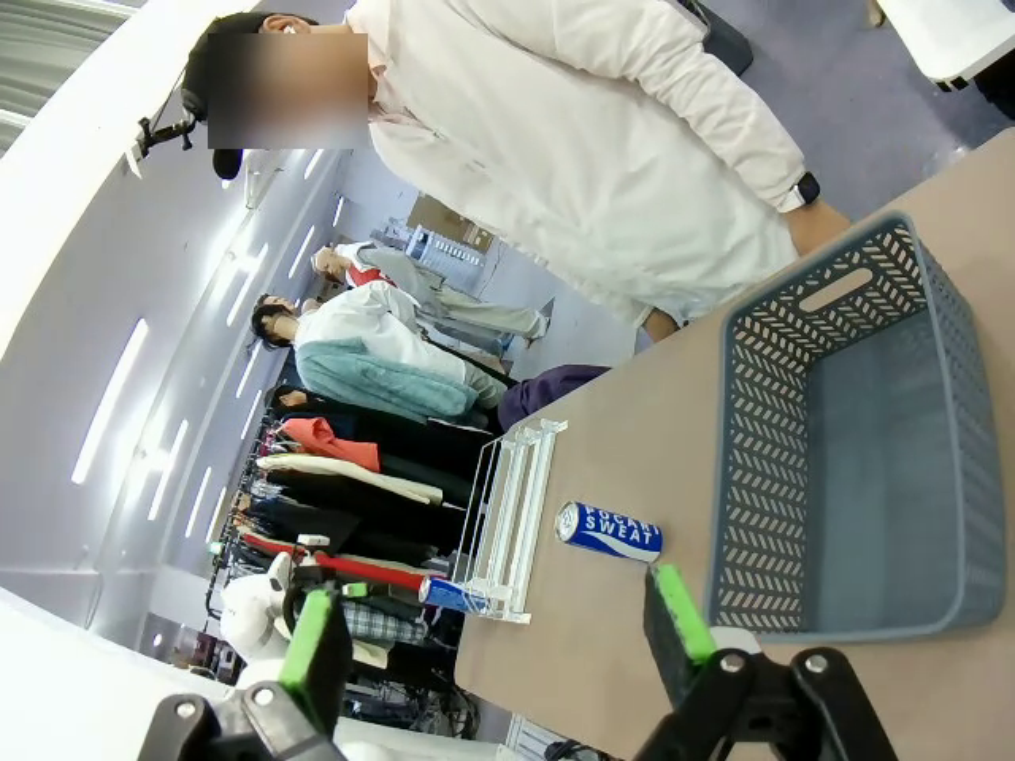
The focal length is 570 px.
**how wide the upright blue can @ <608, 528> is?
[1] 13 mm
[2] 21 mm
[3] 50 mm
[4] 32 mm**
3

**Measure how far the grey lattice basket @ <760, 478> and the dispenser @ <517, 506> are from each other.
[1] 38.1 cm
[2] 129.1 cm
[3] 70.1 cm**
3

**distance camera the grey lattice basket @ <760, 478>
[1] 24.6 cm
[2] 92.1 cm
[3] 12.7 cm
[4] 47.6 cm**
4

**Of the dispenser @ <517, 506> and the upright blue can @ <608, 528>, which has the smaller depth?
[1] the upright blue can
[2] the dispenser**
1

